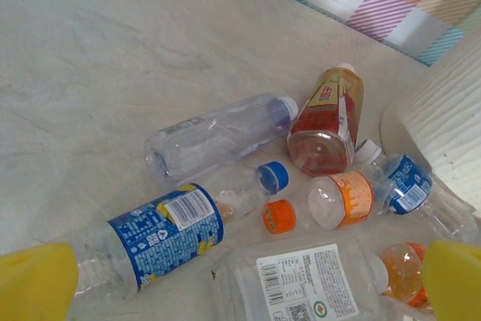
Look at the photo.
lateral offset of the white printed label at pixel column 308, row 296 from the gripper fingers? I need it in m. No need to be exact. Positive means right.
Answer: 0.05
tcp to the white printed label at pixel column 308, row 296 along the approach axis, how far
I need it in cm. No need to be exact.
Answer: 12
